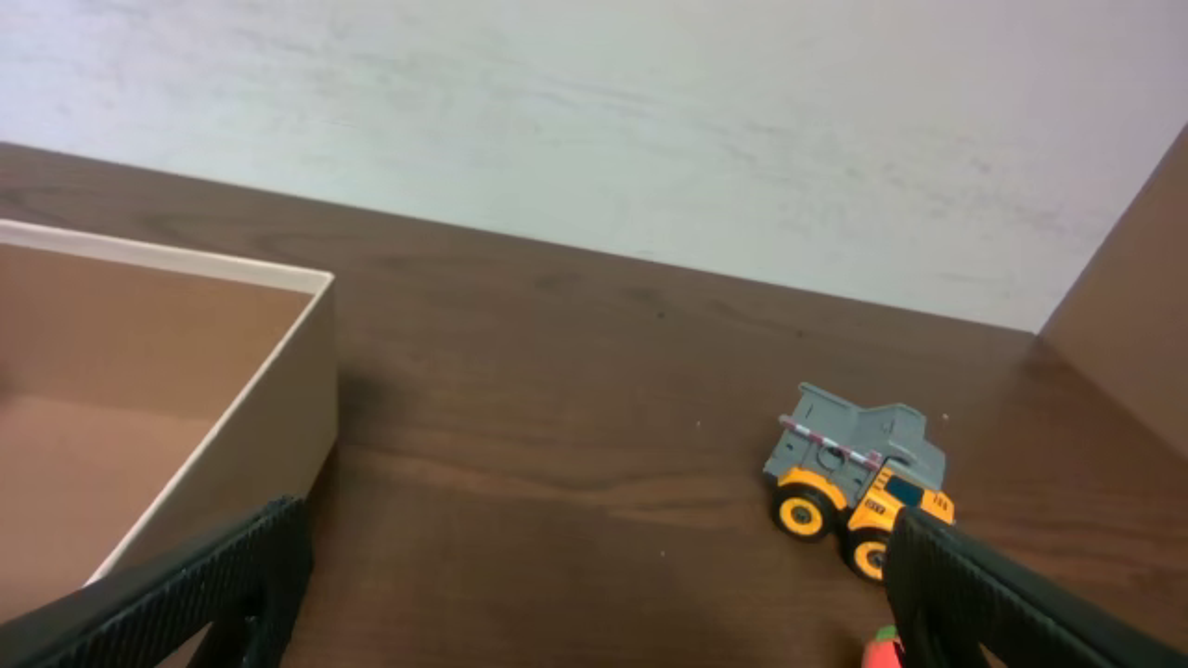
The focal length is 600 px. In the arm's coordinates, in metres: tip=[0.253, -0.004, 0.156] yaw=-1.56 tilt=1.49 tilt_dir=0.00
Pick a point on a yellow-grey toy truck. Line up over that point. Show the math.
Yellow-grey toy truck: at (862, 477)
Going straight down, the gripper lands: below the picture
Gap right in the picture ≈ 0.159 m
Gap up in the picture ≈ 0.169 m
Picture right, in the arm's axes = (cos(yaw), sin(yaw)) = (cos(-1.56), sin(-1.56)) = (0.011, -1.000)
Picture up, in the arm's axes = (-sin(yaw), cos(yaw)) = (1.000, 0.011)
Move = gap right * picture right + gap up * picture up = 0.159 * (0.011, -1.000) + 0.169 * (1.000, 0.011) = (0.171, -0.157) m
Goal = tip + move = (0.253, -0.004) + (0.171, -0.157) = (0.424, -0.161) m
Length of the move = sqrt(0.171^2 + (-0.157)^2) = 0.232 m
Lined up already (within 0.02 m)? 0.232 >= 0.02, so no
